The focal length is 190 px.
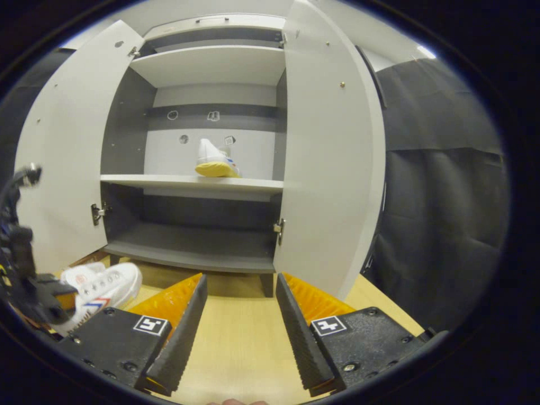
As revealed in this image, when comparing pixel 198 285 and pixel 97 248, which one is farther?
pixel 97 248

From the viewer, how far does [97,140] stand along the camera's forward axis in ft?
0.851

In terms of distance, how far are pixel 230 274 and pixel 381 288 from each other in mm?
993

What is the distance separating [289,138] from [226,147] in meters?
0.331

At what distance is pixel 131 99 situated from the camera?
1.187 feet

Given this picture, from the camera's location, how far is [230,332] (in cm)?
26.9

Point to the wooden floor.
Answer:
[238,349]

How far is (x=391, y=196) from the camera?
0.883m

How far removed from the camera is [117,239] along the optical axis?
14.41 inches

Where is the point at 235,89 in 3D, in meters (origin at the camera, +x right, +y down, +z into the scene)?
(-0.108, -0.503, 0.562)

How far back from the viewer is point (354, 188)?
143 millimetres

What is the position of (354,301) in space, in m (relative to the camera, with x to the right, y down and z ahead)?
(0.263, 0.315, 0.407)

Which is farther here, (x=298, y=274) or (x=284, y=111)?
(x=284, y=111)

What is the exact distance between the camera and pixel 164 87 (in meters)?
0.507

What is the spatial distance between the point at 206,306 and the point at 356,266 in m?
0.373

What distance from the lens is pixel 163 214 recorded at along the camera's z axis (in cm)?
58.4

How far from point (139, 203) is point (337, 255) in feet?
2.149

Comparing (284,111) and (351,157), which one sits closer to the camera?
(351,157)
